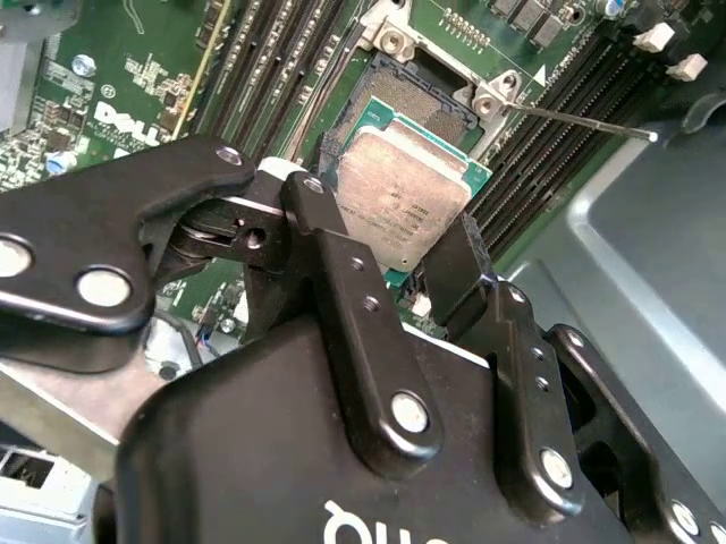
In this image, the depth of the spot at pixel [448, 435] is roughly 7.5 cm.
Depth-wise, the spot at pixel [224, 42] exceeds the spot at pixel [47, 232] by 10.6 cm.
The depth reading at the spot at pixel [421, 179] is 14.2 cm.
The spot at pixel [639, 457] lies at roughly 9.6 cm from the camera.
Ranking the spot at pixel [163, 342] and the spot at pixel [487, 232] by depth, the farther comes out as the spot at pixel [163, 342].
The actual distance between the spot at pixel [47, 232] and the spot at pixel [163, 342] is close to 23.4 cm.
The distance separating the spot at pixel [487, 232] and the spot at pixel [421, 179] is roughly 9.3 cm.
